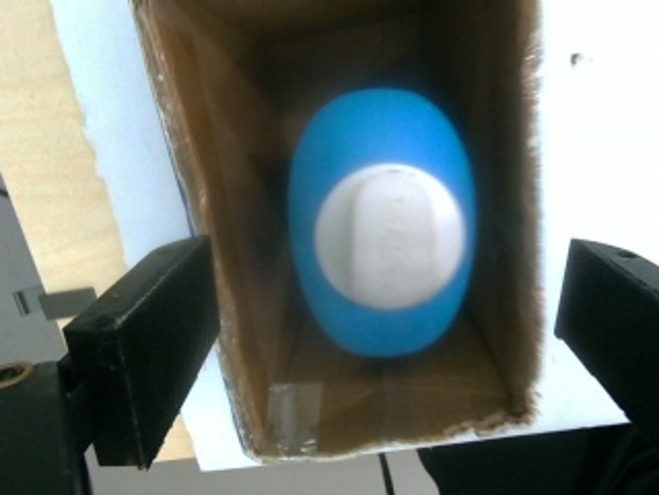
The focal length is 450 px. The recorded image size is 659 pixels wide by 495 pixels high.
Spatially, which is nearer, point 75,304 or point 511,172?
point 511,172

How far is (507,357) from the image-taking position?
0.147m

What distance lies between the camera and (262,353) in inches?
6.46

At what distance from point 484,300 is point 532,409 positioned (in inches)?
1.63

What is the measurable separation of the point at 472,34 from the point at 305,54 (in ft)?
0.453

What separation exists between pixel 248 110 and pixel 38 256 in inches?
8.75

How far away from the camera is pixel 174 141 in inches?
4.80

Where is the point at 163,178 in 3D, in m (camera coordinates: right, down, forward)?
(-0.105, -0.044, 0.286)

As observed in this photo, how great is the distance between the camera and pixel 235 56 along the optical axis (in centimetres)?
18.4

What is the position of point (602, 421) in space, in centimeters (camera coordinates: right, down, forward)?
(20.0, 12.7, 31.9)

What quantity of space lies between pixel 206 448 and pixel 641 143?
1.207ft

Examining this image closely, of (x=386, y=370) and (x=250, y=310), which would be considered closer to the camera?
(x=250, y=310)

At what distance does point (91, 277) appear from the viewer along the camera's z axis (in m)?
0.320

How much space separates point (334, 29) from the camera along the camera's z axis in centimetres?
25.4

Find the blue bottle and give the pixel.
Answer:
(375, 221)

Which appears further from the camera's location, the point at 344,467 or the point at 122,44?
the point at 344,467

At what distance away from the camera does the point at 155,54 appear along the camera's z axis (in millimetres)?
115

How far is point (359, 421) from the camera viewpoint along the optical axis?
0.158 m
